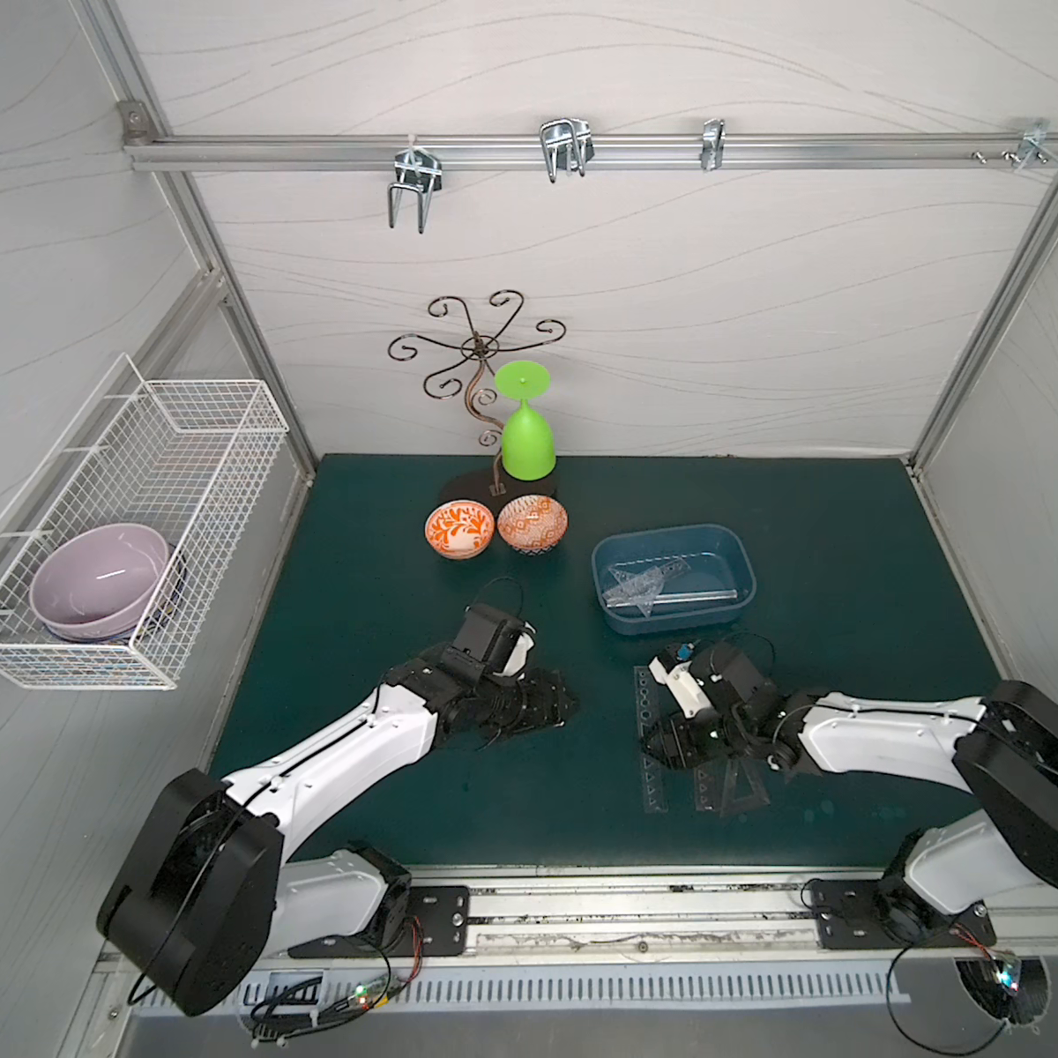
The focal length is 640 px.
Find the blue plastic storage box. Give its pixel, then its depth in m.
(655, 579), 1.052 m
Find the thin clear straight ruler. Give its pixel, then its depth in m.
(643, 598), 1.024 m
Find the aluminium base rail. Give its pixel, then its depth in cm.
(712, 919), 76.8 cm
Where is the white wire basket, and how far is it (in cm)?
(163, 481), 77.0 cm
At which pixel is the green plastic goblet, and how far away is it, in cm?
(527, 447), 94.0 cm
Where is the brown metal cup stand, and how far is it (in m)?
(491, 484), 1.155 m
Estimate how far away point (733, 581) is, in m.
1.05
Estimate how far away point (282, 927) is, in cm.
50.2
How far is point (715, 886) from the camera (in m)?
0.79
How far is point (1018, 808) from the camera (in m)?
0.45
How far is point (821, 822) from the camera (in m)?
0.83
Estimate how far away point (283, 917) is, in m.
0.49
